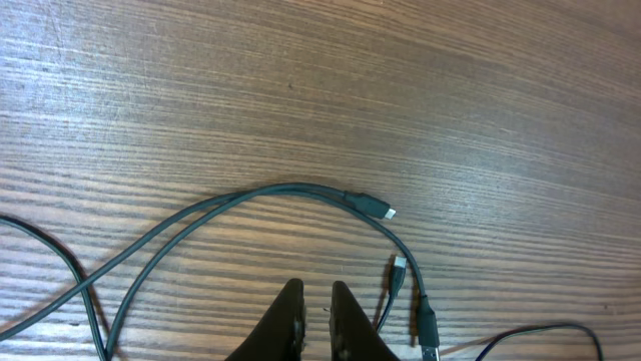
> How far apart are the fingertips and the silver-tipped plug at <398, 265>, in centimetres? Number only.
15
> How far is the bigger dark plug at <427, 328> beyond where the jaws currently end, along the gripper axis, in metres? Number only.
0.09
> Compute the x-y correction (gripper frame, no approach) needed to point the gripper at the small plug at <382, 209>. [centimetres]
4 to the right and 4 down
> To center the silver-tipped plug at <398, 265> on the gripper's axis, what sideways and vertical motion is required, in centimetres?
6 to the right and 8 down
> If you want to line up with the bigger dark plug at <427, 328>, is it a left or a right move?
right
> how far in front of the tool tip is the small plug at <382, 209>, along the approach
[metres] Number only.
0.12
